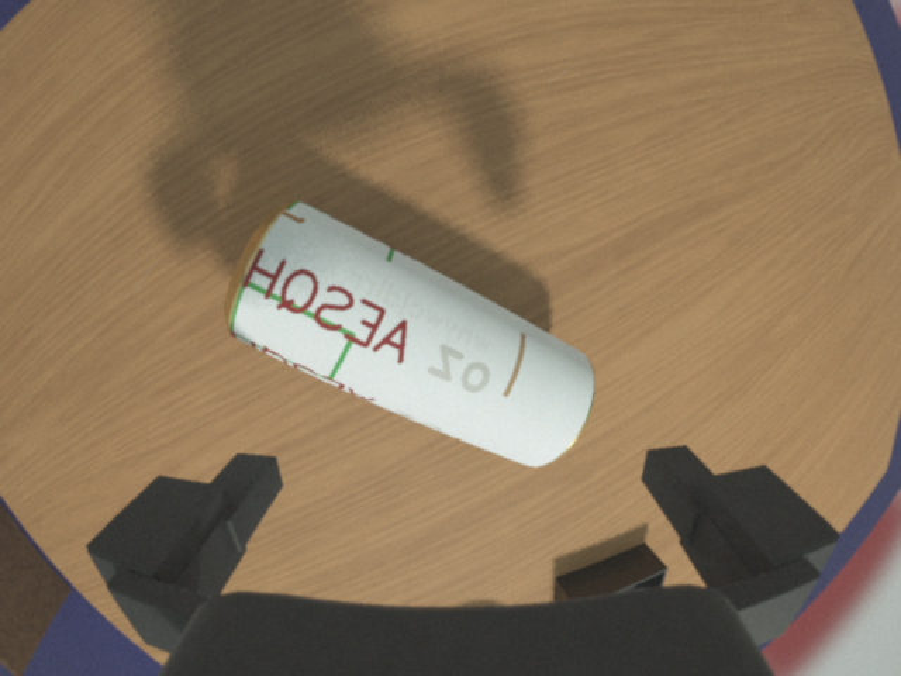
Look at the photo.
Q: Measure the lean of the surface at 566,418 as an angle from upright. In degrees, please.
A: 83
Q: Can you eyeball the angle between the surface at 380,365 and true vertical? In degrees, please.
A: 75
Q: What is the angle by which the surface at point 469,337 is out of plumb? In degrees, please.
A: 60
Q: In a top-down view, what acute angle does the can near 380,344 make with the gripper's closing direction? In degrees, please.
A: 30
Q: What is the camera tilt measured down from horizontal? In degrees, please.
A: 72
